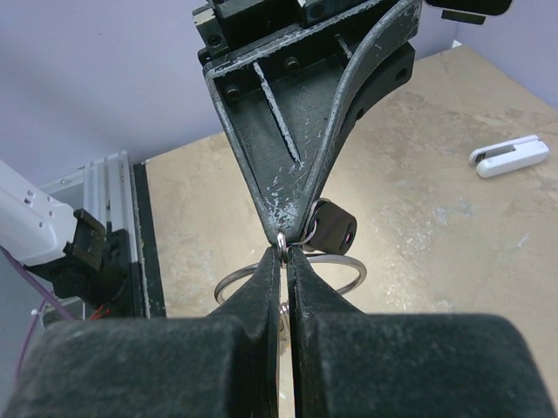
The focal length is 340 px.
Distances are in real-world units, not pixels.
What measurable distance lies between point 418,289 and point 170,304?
0.342 meters

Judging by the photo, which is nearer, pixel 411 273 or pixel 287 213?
pixel 287 213

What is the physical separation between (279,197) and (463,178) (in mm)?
477

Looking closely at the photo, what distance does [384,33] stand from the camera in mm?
145

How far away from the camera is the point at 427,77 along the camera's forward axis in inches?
26.48

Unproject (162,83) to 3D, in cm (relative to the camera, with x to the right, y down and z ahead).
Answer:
(-21.7, -23.2, 60.5)

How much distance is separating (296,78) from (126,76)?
1.728 ft

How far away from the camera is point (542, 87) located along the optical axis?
0.590 metres

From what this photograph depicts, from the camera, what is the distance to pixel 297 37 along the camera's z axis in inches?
5.78

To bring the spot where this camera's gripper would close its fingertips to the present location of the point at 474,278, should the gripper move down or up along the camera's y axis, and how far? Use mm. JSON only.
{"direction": "down", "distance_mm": 67}

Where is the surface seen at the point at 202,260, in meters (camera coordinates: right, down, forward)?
(-0.124, 0.072, 0.520)

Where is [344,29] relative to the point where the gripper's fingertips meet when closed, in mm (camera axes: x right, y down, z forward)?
(28, -97, 1)

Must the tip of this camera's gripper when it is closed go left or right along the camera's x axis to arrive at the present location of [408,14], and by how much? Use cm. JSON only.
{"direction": "right", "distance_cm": 5.5}

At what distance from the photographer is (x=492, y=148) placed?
51.2 centimetres

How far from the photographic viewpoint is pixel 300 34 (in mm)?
147

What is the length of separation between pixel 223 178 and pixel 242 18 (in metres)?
0.469

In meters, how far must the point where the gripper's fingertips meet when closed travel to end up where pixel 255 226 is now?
0.391

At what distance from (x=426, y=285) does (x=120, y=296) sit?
16.70 inches

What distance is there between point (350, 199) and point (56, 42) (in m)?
0.503

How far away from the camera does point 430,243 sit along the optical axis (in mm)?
473

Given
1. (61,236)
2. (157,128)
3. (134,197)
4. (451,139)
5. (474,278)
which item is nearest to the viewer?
(61,236)

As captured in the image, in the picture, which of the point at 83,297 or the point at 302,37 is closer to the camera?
the point at 302,37

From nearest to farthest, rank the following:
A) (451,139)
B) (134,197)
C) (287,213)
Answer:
1. (287,213)
2. (451,139)
3. (134,197)

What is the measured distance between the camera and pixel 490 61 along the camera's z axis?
67.3cm

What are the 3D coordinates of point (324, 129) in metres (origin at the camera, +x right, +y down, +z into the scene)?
(0.017, -0.036, 0.147)

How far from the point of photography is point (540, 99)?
59.4 cm

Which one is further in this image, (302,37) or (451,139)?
(451,139)
